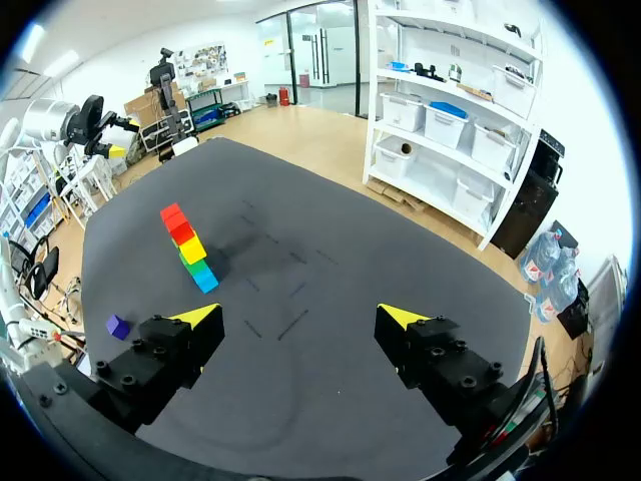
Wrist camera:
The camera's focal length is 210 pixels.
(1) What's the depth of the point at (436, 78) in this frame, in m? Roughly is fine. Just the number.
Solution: 0.94
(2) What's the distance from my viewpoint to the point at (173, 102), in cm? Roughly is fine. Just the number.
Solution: 181
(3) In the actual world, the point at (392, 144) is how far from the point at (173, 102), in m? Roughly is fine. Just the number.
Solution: 2.46
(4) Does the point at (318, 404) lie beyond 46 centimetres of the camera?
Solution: no
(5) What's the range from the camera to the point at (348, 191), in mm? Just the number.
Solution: 464
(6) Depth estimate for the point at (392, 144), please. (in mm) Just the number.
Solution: 1440
